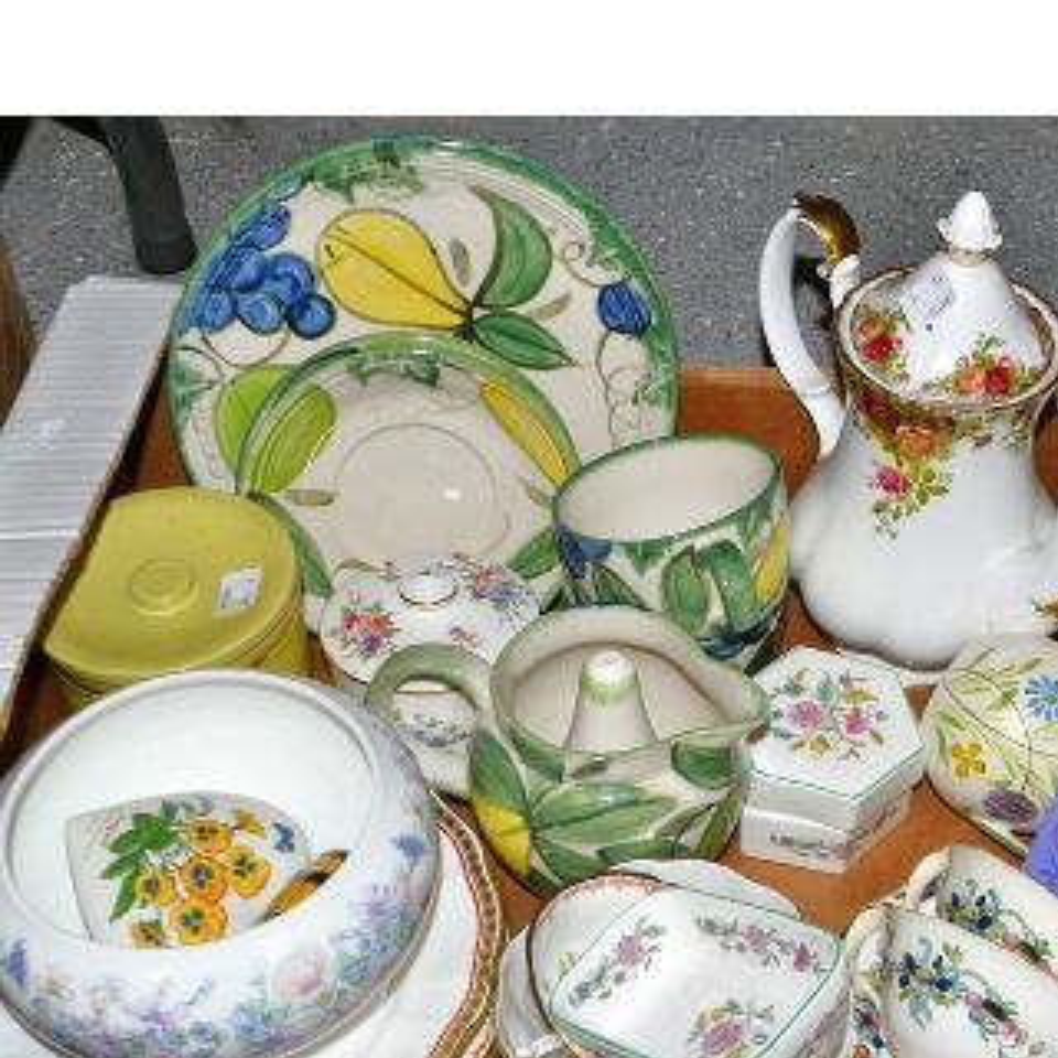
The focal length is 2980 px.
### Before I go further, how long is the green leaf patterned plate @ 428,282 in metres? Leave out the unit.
0.25

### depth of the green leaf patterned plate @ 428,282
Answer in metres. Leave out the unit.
1.59

